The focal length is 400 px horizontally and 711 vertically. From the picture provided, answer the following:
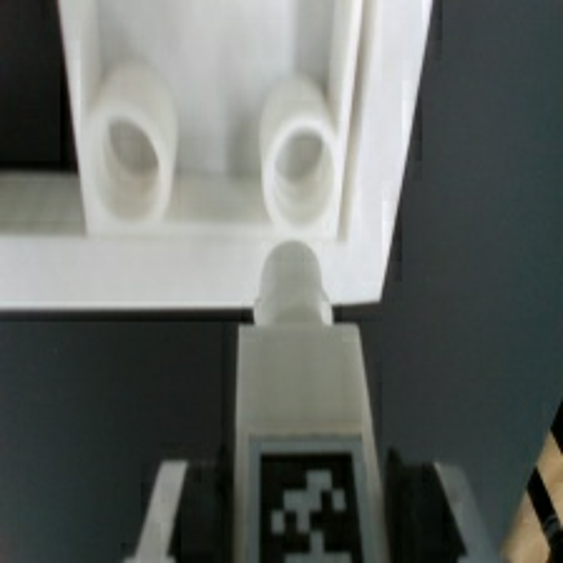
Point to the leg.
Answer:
[307,415]

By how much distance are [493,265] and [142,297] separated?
19.0cm

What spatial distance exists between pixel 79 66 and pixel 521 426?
0.292 metres

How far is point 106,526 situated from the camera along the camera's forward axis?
0.263 m

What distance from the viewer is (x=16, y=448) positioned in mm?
232

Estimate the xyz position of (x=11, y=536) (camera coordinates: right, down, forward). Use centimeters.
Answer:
(-17.8, 9.5, 25.6)

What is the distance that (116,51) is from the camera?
167 mm

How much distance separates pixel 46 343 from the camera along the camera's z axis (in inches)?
8.31

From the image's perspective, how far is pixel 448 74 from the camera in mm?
188

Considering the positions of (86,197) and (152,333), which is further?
(152,333)

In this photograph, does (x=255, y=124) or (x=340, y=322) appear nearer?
(x=255, y=124)

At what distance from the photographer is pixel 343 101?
157 mm

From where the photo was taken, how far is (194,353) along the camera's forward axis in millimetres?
225

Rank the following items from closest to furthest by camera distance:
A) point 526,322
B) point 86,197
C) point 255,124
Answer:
point 86,197 → point 255,124 → point 526,322

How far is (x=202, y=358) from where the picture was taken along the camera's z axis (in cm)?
22.6

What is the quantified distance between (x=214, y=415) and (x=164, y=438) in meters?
0.032

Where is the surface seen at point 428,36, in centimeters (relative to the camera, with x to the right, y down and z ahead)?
(6.5, -6.1, 18.1)

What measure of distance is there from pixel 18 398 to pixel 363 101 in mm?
205
